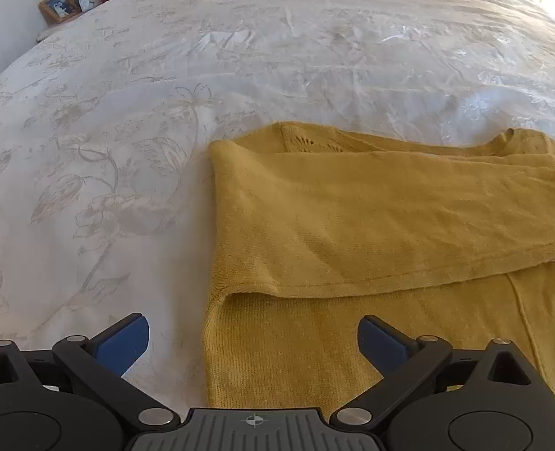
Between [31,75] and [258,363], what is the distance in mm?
681

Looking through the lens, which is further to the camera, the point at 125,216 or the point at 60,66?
the point at 60,66

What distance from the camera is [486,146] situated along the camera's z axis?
0.936 ft

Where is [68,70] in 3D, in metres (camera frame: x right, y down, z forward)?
(-0.377, -0.294, 0.483)

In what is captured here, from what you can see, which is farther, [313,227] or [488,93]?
[488,93]

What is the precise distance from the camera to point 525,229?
204 millimetres

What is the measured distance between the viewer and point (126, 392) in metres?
0.064

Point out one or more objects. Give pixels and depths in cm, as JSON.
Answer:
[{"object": "bed", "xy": [303, 52], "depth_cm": 41.9}]

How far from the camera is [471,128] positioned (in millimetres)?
306

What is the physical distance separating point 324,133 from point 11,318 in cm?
30.6

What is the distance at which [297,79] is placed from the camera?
0.361 metres

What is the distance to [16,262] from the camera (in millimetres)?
219

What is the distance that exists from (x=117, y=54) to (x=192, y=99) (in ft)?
0.941

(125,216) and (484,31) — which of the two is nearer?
(125,216)

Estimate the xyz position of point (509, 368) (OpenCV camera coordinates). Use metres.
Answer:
(0.069, 0.040, 0.075)

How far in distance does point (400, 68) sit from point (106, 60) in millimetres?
473

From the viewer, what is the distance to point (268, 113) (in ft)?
1.044

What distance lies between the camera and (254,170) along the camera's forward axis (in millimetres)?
259
